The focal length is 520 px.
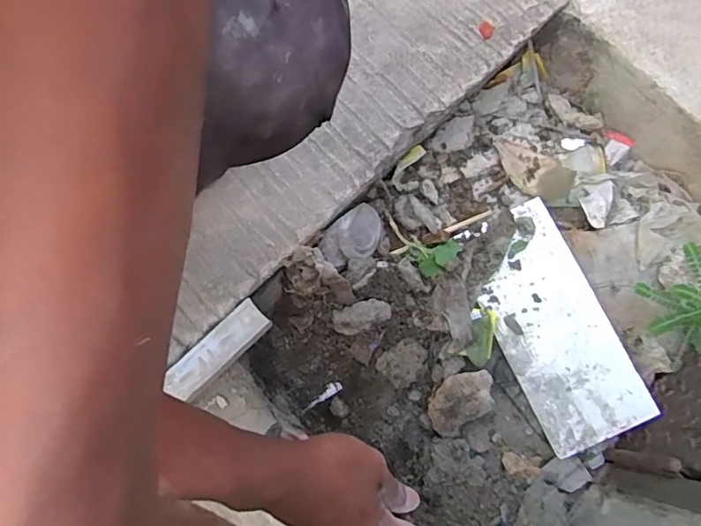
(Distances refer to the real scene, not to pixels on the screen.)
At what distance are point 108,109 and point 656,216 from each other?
2.038ft

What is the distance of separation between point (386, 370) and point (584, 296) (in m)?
0.21

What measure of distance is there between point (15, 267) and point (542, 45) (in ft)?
2.07

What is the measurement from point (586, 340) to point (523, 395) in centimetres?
8.4

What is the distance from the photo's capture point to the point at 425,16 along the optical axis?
0.56m

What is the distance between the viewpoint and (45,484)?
124 mm

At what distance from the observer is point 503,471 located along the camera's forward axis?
51.9 cm

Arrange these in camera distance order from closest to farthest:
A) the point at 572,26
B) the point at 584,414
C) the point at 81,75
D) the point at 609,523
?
the point at 81,75
the point at 609,523
the point at 584,414
the point at 572,26

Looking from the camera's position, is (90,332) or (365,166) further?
(365,166)

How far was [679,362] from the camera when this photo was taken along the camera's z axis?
0.55 metres

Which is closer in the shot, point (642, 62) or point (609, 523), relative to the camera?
point (609, 523)

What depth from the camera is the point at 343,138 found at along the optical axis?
0.52 m

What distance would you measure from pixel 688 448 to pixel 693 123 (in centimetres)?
32.7

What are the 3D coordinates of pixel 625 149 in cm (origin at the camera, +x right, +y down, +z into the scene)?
(32.2, -13.3, 61.3)

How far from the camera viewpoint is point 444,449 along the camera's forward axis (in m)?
0.51

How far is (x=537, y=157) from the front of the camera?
0.61 meters

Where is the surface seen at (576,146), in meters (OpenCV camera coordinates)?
(0.271, -0.140, 0.625)

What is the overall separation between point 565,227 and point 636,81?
0.17 m

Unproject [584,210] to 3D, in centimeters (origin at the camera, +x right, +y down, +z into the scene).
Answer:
(25.5, -5.7, 56.9)

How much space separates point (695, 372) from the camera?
20.43 inches

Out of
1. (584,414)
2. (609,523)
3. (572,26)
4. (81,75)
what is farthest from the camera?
(572,26)

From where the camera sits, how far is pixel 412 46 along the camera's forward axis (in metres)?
0.55

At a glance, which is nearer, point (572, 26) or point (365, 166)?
point (365, 166)
